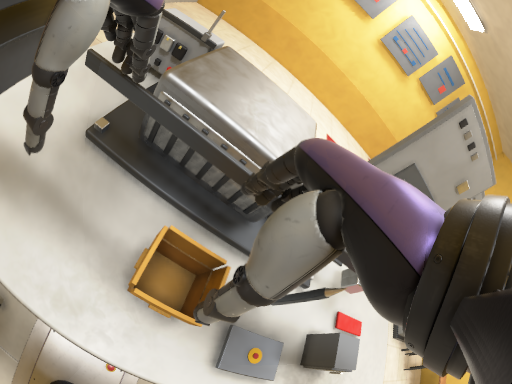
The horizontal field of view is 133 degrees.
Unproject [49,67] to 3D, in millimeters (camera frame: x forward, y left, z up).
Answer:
(105, 172, 104)

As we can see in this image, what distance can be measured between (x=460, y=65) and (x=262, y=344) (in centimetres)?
615.2

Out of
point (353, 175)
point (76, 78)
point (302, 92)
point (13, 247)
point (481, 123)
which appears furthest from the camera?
point (302, 92)

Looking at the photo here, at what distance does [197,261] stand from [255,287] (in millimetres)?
313

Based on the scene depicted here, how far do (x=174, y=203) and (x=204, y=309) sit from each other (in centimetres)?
37.7

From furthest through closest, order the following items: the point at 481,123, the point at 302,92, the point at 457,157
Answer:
1. the point at 302,92
2. the point at 457,157
3. the point at 481,123

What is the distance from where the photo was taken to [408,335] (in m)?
0.07

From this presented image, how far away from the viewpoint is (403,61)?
3380mm

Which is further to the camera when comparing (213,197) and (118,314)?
(213,197)

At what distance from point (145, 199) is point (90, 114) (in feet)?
1.02

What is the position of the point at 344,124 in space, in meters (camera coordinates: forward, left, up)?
(4.959, -2.173, 1.657)

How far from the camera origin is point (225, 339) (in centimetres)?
44.5

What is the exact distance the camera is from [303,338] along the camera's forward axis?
0.59m

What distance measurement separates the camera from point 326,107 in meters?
4.80

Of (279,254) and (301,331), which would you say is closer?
(279,254)

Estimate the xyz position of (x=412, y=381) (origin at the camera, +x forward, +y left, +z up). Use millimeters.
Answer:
(2361, -3045, -3688)

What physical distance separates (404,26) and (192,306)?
535.5cm

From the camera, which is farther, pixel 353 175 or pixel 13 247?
pixel 13 247

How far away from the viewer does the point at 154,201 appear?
51.6cm

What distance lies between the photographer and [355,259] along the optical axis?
0.10 metres

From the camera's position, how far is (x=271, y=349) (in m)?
0.49

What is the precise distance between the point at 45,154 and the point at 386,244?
0.65 m

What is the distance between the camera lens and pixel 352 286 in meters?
0.70
